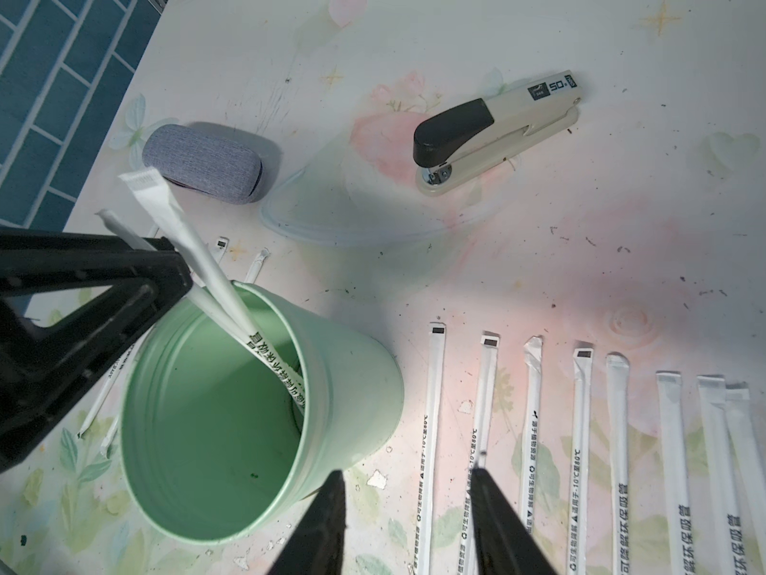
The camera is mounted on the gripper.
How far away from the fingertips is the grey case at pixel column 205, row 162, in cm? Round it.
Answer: 38 cm.
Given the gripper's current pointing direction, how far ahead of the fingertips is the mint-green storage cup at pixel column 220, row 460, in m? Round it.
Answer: 0.07 m.
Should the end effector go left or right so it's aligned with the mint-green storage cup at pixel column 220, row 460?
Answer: Left.
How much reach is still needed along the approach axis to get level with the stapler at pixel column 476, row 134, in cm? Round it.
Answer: 23 cm.
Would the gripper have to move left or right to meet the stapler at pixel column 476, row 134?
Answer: Right.
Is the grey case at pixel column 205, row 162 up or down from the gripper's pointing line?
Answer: Up.
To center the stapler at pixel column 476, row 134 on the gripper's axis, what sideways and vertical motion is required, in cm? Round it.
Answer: Right: 6 cm and up: 8 cm.
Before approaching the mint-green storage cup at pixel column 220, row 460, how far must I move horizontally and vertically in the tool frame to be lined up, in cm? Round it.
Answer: Left: 11 cm and down: 8 cm.
